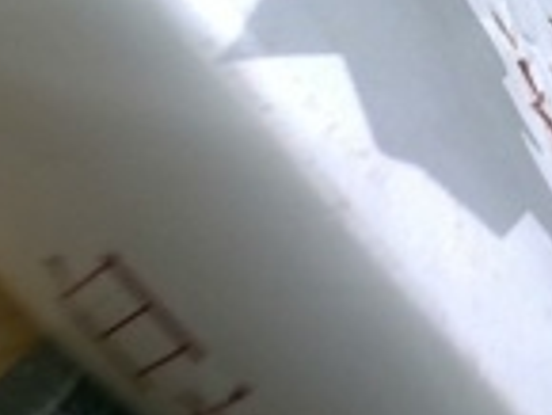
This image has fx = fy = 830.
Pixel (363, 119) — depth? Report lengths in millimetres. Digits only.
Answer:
62
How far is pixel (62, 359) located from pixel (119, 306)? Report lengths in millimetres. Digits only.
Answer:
10
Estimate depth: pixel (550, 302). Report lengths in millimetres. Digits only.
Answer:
68
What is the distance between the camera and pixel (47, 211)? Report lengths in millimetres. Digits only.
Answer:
69
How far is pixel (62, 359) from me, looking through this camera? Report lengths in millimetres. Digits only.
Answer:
74
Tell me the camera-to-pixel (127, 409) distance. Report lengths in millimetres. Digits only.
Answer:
73
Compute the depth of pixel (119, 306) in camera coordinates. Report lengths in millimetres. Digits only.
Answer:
68
